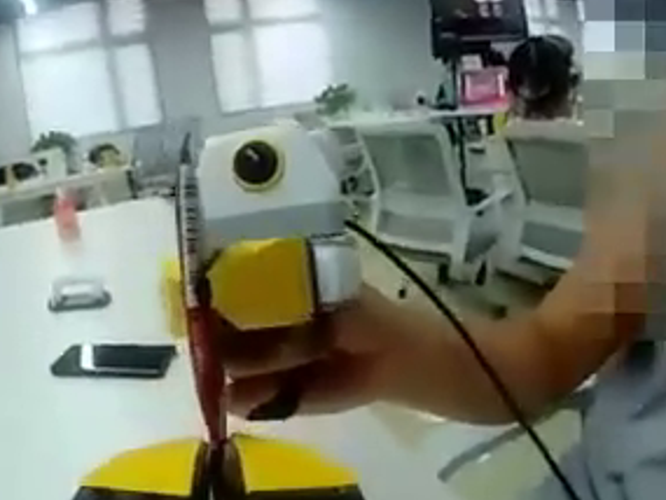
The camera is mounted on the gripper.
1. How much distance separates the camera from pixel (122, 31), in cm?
451.2 cm from the camera.
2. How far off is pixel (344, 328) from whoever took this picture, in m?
It's roughly 0.253 m from the lens.
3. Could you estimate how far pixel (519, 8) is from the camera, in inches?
The camera is 100.5 in from pixel (519, 8).
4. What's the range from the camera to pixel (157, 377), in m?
Depth: 0.566 m.
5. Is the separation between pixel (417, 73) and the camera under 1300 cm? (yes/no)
yes
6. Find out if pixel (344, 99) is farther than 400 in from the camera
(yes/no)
no
